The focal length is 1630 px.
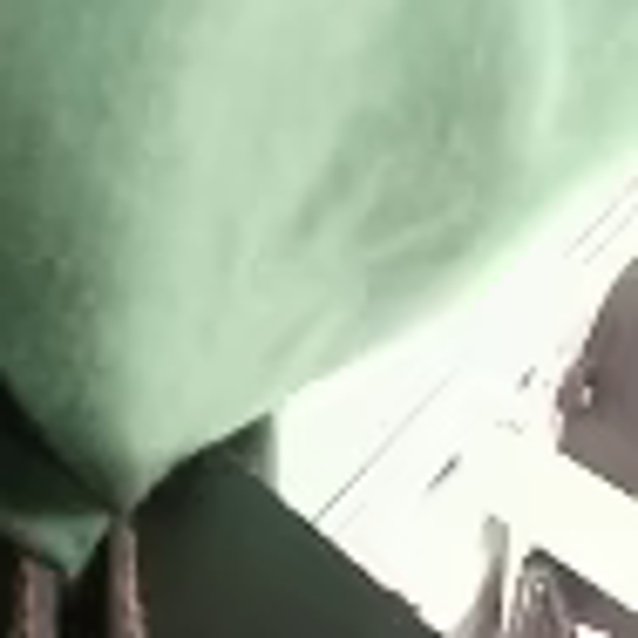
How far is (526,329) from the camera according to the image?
544 millimetres

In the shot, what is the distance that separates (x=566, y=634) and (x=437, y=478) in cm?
15.6

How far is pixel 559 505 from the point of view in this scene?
534mm

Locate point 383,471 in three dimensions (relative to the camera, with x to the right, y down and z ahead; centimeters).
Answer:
(1.8, 4.3, 47.4)

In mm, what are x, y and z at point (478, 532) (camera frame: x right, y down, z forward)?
(52, 70, 560)

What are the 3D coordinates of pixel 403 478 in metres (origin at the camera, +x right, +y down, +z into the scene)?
(0.024, 0.046, 0.488)

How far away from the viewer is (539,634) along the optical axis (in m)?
0.632

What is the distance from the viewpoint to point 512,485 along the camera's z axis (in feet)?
1.780

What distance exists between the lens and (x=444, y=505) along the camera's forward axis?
1.726 ft

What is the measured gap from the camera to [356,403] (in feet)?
1.460

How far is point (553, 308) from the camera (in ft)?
1.840

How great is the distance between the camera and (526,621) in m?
0.624

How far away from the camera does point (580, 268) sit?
57.7 centimetres
